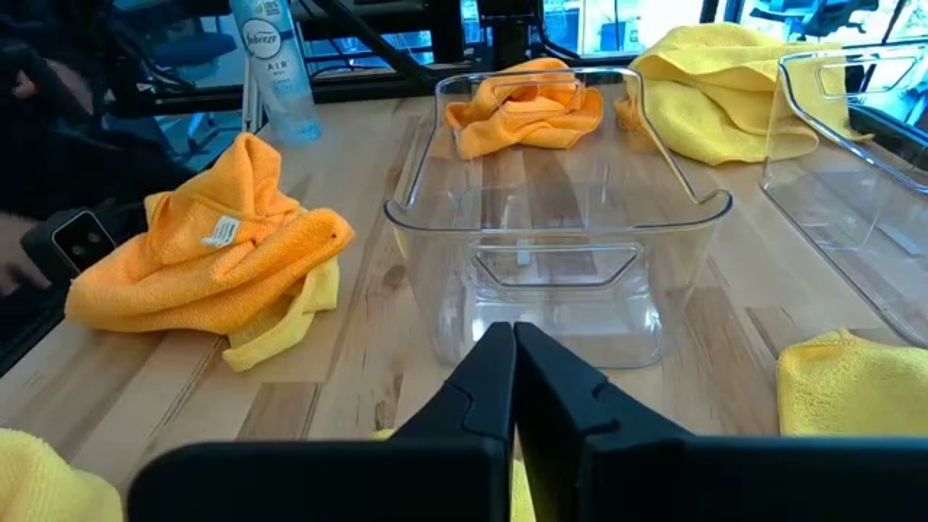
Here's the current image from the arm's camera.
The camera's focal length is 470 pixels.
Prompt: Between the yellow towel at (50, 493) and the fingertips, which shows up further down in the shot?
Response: the yellow towel at (50, 493)

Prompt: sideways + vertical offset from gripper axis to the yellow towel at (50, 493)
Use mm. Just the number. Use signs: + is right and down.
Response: -177, +96

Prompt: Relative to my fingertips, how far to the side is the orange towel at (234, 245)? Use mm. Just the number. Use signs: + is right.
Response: -169

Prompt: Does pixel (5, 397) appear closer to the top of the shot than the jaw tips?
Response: no

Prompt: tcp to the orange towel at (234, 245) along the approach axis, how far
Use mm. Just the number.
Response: 206

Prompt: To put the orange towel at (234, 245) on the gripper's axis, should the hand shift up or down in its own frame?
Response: down

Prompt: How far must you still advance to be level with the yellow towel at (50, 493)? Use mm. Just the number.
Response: 46

